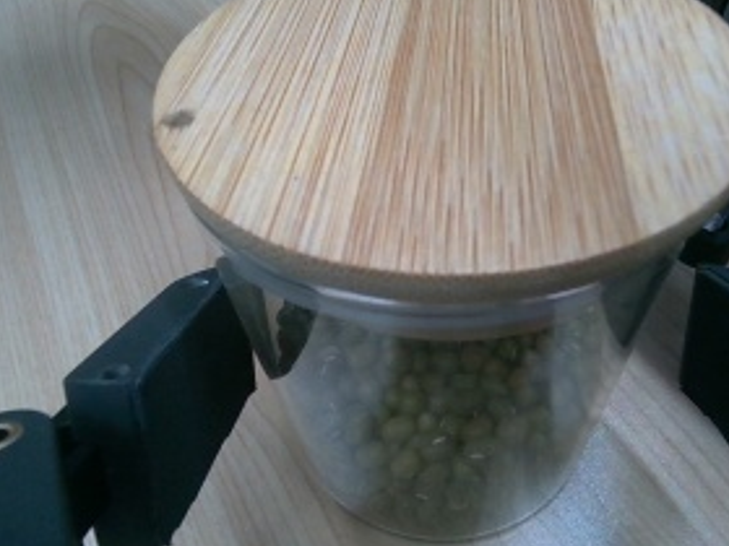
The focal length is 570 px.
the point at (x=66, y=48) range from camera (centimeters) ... 32.1
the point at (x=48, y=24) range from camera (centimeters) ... 34.4
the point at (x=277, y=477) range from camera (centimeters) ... 14.5
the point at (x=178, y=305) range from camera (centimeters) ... 8.1
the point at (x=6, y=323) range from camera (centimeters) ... 18.6
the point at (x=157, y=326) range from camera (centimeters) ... 7.6
